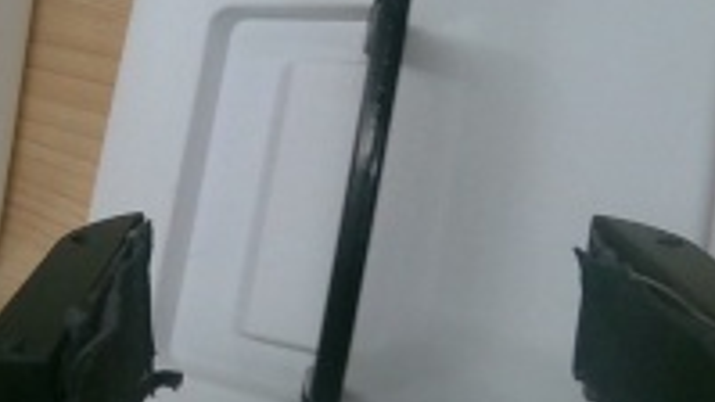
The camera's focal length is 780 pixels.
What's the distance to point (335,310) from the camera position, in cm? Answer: 16.7
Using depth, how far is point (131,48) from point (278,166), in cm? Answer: 6.7
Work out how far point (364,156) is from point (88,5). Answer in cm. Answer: 17.3
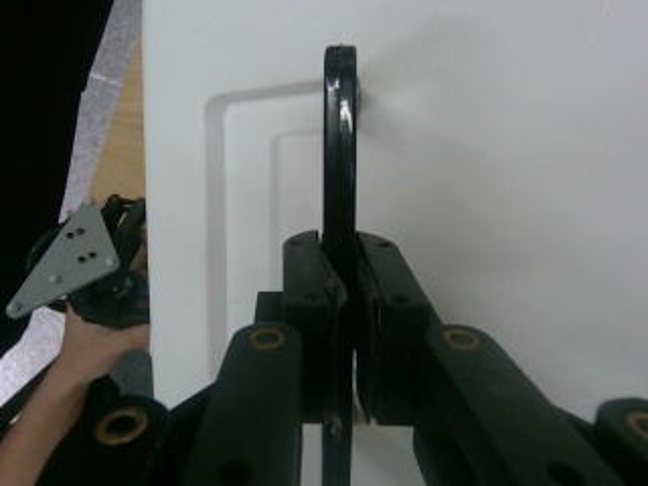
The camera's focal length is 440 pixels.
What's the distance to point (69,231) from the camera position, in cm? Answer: 29.0
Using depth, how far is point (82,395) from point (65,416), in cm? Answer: 2.4
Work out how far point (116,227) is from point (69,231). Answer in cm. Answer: 7.0
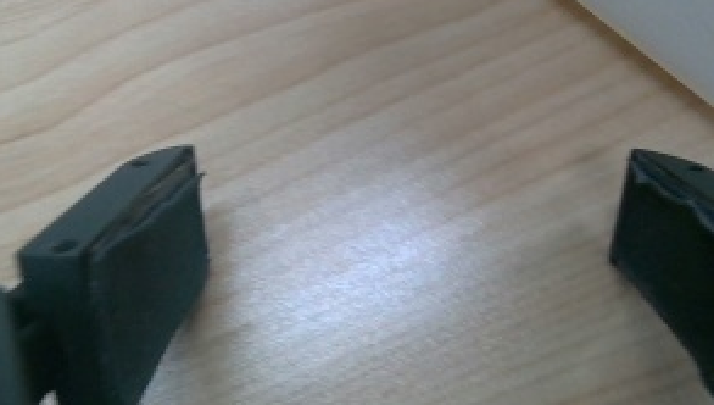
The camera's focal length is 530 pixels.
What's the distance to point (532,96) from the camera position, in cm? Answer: 14.0
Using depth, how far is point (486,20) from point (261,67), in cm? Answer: 6.5
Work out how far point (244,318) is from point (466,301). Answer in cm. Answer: 4.9
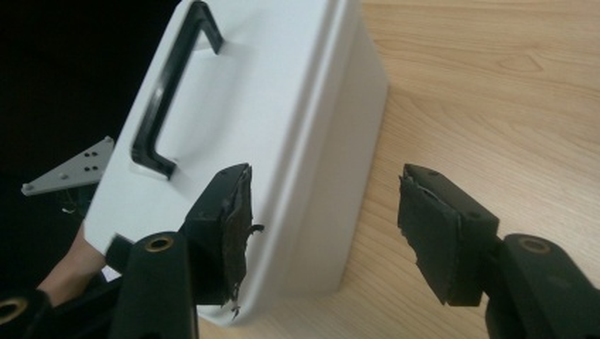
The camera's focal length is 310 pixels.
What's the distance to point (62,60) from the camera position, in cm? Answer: 90.7
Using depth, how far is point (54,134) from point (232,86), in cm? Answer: 102.7
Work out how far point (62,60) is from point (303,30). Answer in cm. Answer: 103.8
